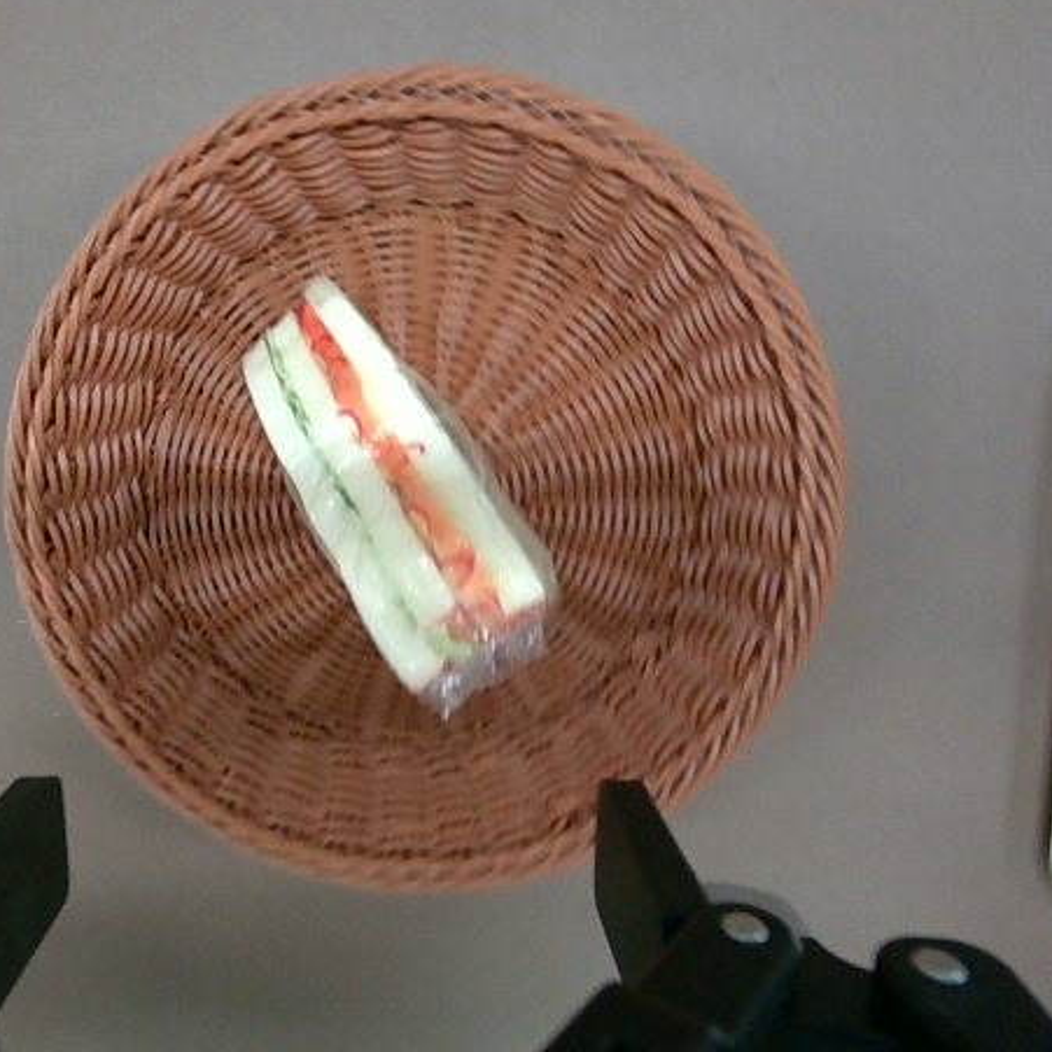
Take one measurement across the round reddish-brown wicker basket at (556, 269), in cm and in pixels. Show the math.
True span ≈ 28.8 cm
Edge pixels: (64, 680), (784, 270)
Span in pixels = √((784 − 64)² + (680 − 270)²) = 829 px
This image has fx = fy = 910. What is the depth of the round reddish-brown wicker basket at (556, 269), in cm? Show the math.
Distance from the camera = focal length × true span / span in pixels = 910 × 28.8 / 829 = 31.6 cm
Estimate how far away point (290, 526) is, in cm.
35.4
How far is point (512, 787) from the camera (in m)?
0.358
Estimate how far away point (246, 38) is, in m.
0.336
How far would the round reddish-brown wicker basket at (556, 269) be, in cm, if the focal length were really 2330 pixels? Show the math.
Distance from the camera = focal length × true span / span in pixels = 2330 × 28.8 / 829 = 80.9 cm
